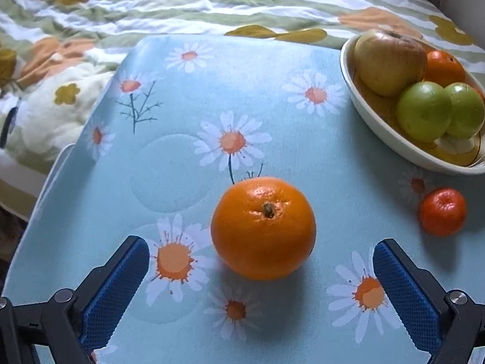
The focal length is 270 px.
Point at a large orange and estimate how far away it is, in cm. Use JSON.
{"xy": [263, 227], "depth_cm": 13.0}
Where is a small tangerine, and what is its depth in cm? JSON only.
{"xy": [442, 211], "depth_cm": 16.1}
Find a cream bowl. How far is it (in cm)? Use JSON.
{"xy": [374, 122], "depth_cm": 19.7}
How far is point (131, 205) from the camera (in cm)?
18.1
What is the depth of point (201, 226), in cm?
17.7
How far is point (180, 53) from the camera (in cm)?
27.9
